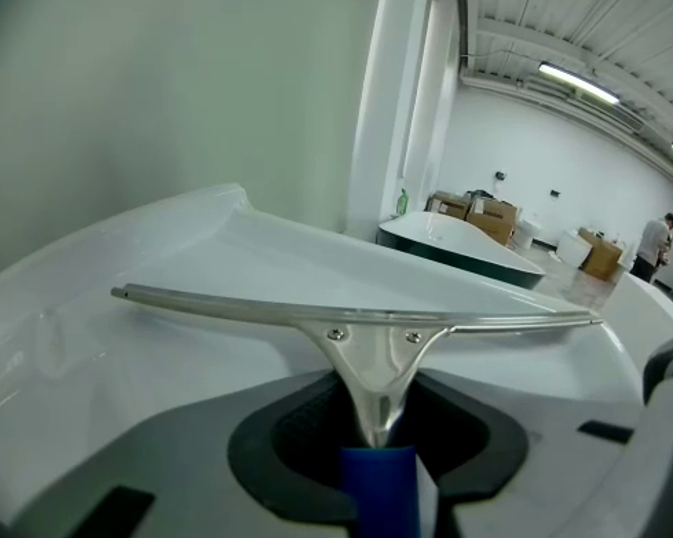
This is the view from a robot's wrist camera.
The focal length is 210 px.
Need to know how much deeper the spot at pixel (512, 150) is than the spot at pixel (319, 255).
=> Along the optical axis, the spot at pixel (512, 150) is offset behind the spot at pixel (319, 255) by 237.0 centimeters.
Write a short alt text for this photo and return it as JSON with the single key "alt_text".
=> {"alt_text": "A metal squeegee with a blue handle held over a glossy white surface in a workshop"}
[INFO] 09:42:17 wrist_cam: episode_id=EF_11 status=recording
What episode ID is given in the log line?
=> The episode ID is EF_11.
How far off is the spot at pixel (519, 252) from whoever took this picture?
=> From where the picture was taken, the spot at pixel (519, 252) is about 256.4 centimeters away.
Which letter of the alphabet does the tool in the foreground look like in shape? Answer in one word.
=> T
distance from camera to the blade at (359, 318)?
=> The blade at (359, 318) appears at a camera distance of 10.6 centimeters.
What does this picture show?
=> A gripper holds a metal squeegee over a smooth white basin-like surface, with cardboard boxes and a person in the room behind.
